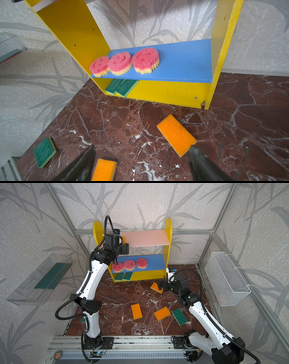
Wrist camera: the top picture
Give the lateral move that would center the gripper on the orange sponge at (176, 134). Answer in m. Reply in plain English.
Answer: Measured sideways from the fingers, the position of the orange sponge at (176, 134) is 0.122m to the right.
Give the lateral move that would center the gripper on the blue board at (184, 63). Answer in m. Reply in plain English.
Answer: Measured sideways from the fingers, the position of the blue board at (184, 63) is 0.152m to the right.
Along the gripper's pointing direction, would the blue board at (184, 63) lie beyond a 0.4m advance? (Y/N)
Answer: N.
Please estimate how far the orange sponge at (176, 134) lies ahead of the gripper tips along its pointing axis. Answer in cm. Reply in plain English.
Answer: In the gripper's forward direction, the gap from the tips to the orange sponge at (176, 134) measures 17.8cm.
